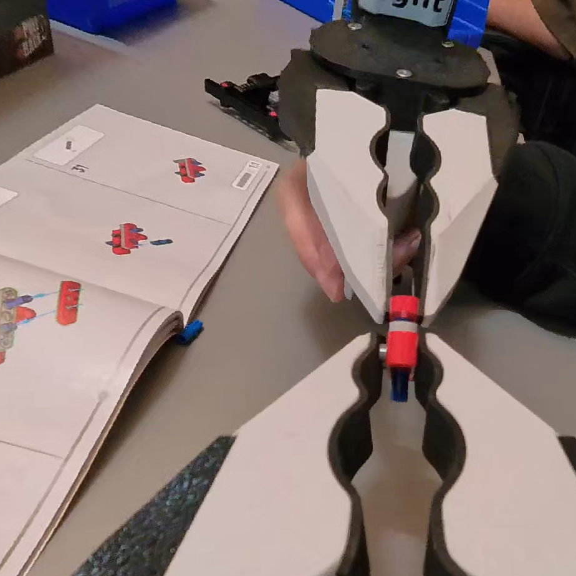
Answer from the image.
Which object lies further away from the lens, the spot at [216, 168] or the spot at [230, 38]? spot at [230, 38]
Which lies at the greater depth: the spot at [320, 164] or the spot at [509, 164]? spot at [509, 164]
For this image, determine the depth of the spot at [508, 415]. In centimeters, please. 9.1
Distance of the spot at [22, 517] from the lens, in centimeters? 16.9
